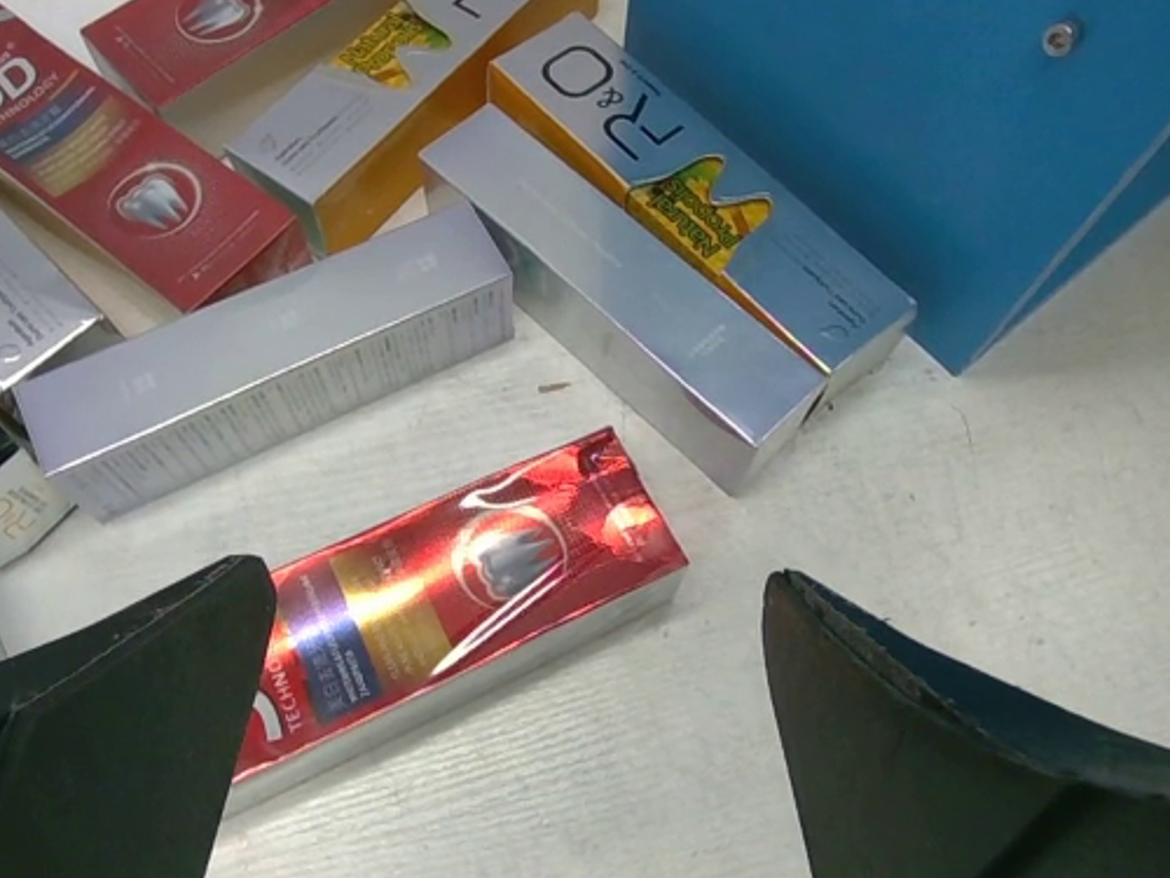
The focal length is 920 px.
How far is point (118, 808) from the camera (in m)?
0.099
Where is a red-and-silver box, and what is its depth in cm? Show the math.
Location: (413, 616)
Edges: (380, 525), (463, 698)
Apparent size = √((463 - 380)² + (698 - 525)²) = 192 px
True size ≈ 5.9 cm
Depth = focal length · true size / apparent size = 920 · 5.9 / 192 = 28.3 cm
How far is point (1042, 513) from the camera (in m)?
0.333
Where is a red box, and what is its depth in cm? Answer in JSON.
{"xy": [12, 101], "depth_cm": 35.8}
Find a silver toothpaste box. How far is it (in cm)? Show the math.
Location: (171, 406)
Edges: (40, 462), (506, 266)
Apparent size = √((506 - 40)² + (462 - 266)²) = 506 px
True size ≈ 16.6 cm
Depth = focal length · true size / apparent size = 920 · 16.6 / 506 = 30.2 cm
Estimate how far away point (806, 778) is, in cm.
12.5
